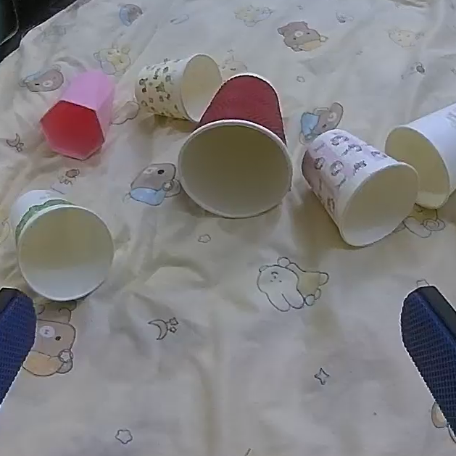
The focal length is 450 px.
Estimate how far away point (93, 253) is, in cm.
30.9
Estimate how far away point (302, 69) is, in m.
0.490
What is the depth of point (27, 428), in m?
0.222
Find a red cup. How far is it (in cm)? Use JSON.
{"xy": [239, 150], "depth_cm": 32.6}
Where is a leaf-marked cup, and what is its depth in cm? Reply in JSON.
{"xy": [446, 150], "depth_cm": 29.1}
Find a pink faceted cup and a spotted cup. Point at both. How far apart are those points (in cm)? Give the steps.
Pink faceted cup: at (80, 117), depth ≈ 41.6 cm
Spotted cup: at (174, 88), depth ≈ 42.1 cm
Offset in the image plane ≈ 9.5 cm
Depth offset = 42.1 - 41.6 = 0.5 cm
Distance = √(offset in the image plane² + depth offset²) = √(9.5² + 0.5²) = 9.5 cm
